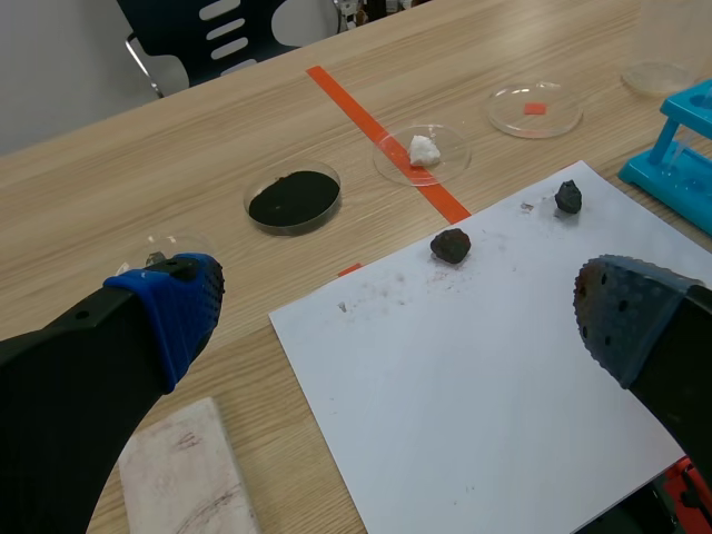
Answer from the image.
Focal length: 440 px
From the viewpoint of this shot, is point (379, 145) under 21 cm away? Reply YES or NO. NO.
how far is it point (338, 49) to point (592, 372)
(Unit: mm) ~499 mm.
